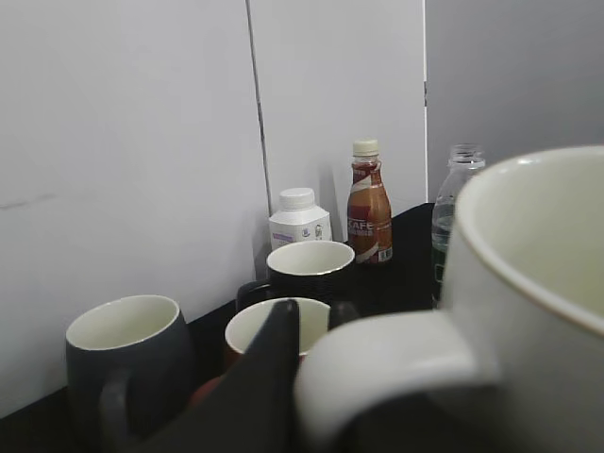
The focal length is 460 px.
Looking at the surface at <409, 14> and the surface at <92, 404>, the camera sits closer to the surface at <92, 404>.
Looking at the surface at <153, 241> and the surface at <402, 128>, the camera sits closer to the surface at <153, 241>.
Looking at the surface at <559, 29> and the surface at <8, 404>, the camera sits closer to the surface at <8, 404>.
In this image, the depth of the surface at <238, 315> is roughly thirty-two centimetres.
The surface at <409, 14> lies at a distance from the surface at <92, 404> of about seventy-one centimetres.
